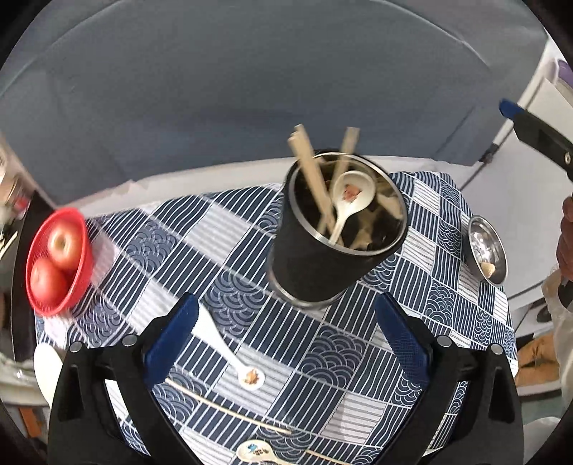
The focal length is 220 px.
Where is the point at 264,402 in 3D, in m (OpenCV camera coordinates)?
(-0.028, 0.217, 0.218)

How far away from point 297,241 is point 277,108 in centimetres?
19.7

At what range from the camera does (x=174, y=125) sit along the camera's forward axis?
240mm

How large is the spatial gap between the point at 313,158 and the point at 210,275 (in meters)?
0.208

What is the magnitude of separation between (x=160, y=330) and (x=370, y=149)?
395mm

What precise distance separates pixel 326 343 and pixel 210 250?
20.4 cm

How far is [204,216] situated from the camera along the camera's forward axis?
1.047 feet

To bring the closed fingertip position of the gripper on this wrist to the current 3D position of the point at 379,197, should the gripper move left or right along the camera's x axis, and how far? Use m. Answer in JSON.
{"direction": "right", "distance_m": 0.086}

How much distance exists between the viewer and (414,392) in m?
0.227

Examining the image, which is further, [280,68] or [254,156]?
[254,156]

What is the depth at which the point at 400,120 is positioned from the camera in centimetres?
29.3

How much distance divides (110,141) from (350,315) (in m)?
0.424

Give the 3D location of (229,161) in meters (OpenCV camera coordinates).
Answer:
(-0.090, -0.114, 0.328)

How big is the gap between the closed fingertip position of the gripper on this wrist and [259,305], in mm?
159

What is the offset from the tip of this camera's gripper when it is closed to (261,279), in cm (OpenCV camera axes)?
(-3.2, 2.8, 16.2)

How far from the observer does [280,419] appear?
210 millimetres

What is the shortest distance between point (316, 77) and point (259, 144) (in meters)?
0.132

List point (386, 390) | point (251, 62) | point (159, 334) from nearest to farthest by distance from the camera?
point (159, 334) → point (251, 62) → point (386, 390)

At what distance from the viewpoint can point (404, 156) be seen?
380 mm

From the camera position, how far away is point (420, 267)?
31.7 cm

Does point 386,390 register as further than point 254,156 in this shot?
No

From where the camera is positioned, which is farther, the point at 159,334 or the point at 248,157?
the point at 248,157

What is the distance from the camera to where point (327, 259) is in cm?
15.0

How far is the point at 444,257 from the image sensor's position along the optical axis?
0.336 meters

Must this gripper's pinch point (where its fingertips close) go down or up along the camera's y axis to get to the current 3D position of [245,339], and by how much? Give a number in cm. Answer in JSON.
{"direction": "down", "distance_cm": 10.0}

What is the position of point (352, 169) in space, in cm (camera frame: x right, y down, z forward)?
(5.9, -5.7, 18.5)

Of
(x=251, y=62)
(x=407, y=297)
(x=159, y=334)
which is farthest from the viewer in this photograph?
(x=407, y=297)
